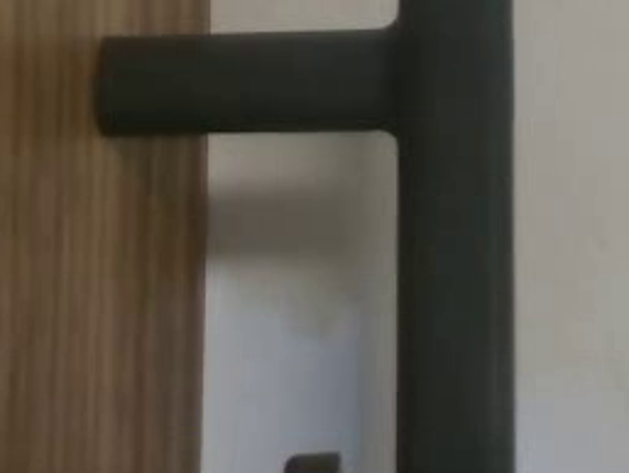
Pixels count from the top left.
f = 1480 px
Q1. Which is closer to where the photo was taken from, the surface at (353, 280) or the drawer handle at (451, 263)?
A1. the drawer handle at (451, 263)

Q2. camera to the surface at (363, 109) distance pls
Answer in m.
A2. 0.20 metres

Q3. Does the camera see the surface at (314, 118) from a shorter distance than the surface at (243, 13)? (Y/N)
A3. Y

Q4. How much distance separates the camera from the surface at (610, 442), in m?
A4. 0.24 metres

Q5. what depth is the surface at (358, 167) at
Answer in m.
A5. 0.26 metres

